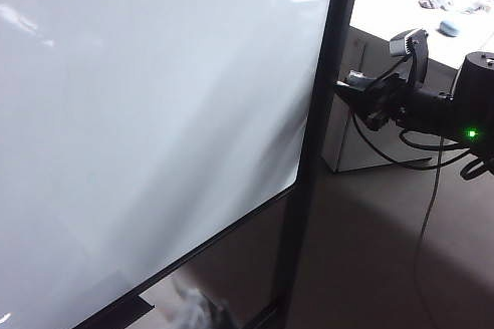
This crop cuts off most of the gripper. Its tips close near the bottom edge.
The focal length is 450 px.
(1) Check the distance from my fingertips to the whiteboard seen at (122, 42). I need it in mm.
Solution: Close to 342 mm.
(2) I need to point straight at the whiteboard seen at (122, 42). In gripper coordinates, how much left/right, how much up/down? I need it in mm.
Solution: Shift 108 mm to the left and 42 mm down.
